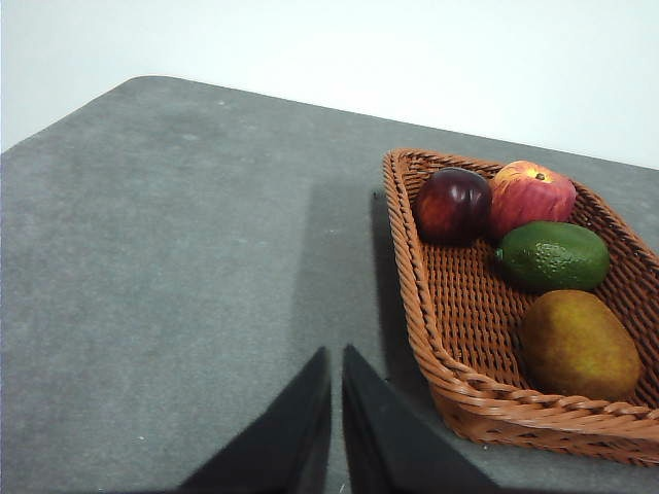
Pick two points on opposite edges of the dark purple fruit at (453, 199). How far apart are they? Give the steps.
True size ≈ 6.2 cm
Opposite edges: (453, 168), (453, 244)
Size in pixels = 244 − 168 = 76 px
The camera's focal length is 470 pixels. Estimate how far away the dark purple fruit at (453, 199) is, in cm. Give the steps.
Distance = focal length × true size / size in pixels = 470 × 6.2 / 76 = 38.3 cm
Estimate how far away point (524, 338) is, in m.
0.282
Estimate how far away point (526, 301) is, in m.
0.356
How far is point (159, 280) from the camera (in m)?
0.309
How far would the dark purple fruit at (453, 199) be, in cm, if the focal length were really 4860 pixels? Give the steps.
Distance = focal length × true size / size in pixels = 4860 × 6.2 / 76 = 396.5 cm
